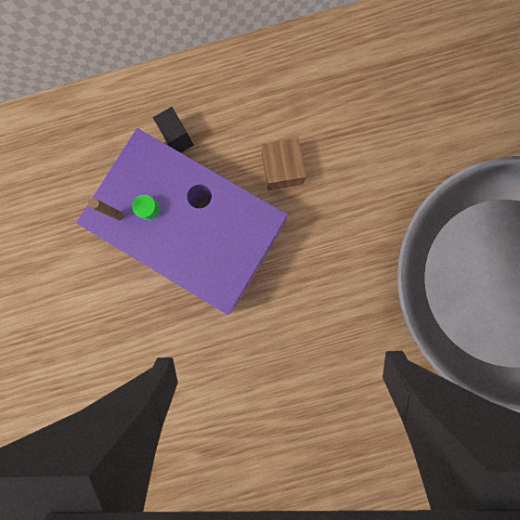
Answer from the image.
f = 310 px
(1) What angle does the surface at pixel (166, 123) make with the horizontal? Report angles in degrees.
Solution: 0°.
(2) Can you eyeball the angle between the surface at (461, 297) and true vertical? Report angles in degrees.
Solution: 90°.
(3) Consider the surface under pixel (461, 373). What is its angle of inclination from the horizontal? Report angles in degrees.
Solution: 30°.
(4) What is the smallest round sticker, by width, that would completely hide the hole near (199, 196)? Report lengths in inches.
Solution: 0.9 in.
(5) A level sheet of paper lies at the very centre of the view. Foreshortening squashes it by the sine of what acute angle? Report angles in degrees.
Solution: 85°.
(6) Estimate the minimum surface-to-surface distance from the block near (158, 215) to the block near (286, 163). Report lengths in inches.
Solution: 0.8 in.
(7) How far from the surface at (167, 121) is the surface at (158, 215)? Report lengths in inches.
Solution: 3.7 in.
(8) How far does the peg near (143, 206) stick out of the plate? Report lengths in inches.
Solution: 0.5 in.
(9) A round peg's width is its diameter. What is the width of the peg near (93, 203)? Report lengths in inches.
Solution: 0.3 in.
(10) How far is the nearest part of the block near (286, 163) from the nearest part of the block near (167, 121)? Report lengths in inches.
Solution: 2.8 in.
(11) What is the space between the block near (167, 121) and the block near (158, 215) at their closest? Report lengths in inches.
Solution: 0.2 in.
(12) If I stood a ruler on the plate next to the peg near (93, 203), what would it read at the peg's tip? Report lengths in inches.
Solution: 1.6 in.
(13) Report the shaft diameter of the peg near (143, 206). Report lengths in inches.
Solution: 0.7 in.
